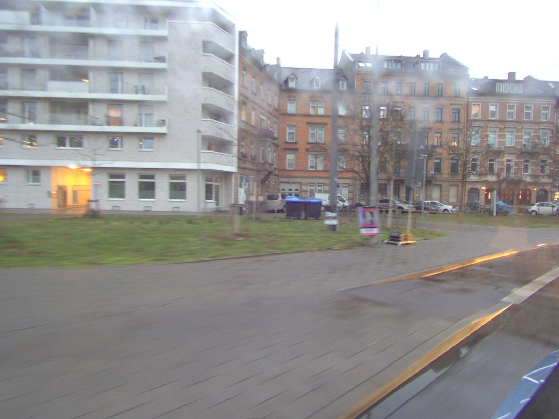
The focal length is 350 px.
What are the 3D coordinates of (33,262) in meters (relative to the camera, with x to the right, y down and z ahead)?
(-4.71, 0.97, 6.36)

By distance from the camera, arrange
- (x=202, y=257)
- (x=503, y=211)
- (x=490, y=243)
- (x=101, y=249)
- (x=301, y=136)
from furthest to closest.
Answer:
(x=301, y=136) → (x=503, y=211) → (x=490, y=243) → (x=101, y=249) → (x=202, y=257)

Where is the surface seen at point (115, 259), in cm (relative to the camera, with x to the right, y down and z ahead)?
(-343, 100, 705)

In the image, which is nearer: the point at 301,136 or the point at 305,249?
the point at 305,249

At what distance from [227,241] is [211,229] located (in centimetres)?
445

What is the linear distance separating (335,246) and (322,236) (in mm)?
2592

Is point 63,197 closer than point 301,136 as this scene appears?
Yes

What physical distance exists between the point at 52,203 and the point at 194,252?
29.0m

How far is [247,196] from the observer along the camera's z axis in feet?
124

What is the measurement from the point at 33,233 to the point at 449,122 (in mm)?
51630

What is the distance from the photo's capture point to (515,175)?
168 feet

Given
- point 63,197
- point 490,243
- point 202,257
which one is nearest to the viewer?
point 202,257

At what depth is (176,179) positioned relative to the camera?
1236 inches

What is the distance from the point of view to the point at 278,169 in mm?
46511

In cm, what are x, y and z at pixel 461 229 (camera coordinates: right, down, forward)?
(918, 98, 1832)

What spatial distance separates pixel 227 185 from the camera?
34.9 metres

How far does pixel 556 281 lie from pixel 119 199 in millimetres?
30863

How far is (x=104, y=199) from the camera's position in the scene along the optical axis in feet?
100

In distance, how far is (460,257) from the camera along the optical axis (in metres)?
9.63

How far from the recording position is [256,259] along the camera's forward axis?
773 centimetres

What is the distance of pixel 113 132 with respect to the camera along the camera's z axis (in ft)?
98.5

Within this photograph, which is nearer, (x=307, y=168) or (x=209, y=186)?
(x=209, y=186)

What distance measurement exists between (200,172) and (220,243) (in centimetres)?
2296
